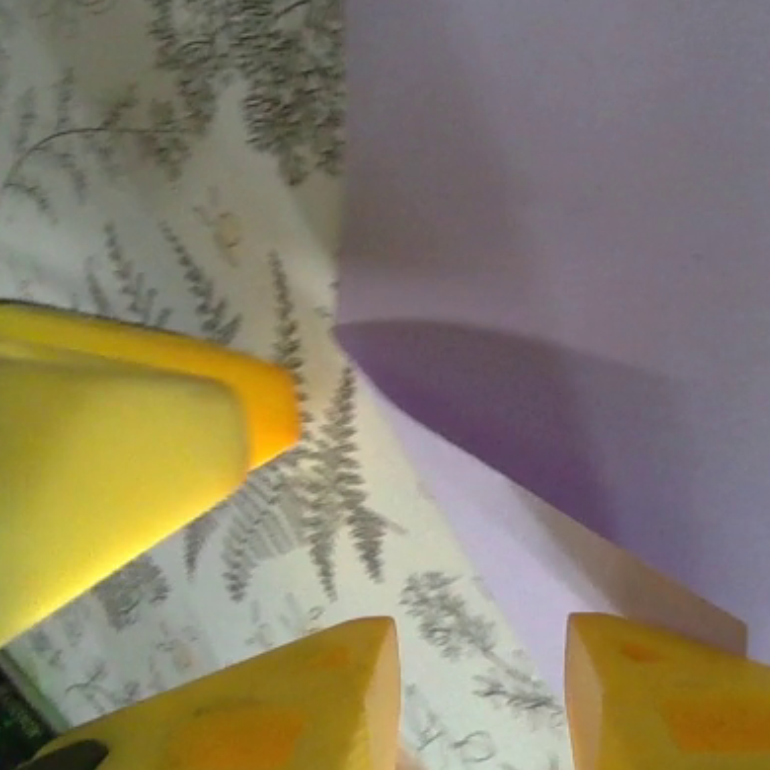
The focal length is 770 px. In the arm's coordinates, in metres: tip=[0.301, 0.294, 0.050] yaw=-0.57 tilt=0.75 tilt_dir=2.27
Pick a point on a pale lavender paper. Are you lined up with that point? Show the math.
Pale lavender paper: at (662, 121)
Spot straight below the gripper: (631, 547)
Gap right in the picture ≈ 0.004 m
Gap up in the picture ≈ 0.063 m
Picture right, in the arm's axes = (cos(yaw), sin(yaw)) = (cos(-0.57), sin(-0.57)) = (0.842, -0.540)
Picture up, in the arm's axes = (-sin(yaw), cos(yaw)) = (0.540, 0.842)
Move = gap right × picture right + gap up × picture up = 0.004 × (0.842, -0.540) + 0.063 × (0.540, 0.842) = (0.037, 0.051) m
Goal = tip + move = (0.301, 0.294) + (0.037, 0.051) = (0.338, 0.345) m
Distance to move = √(0.037² + 0.051²) = 0.063 m
Lined up (within 0.02 m)? 0.063 ≥ 0.02, so no
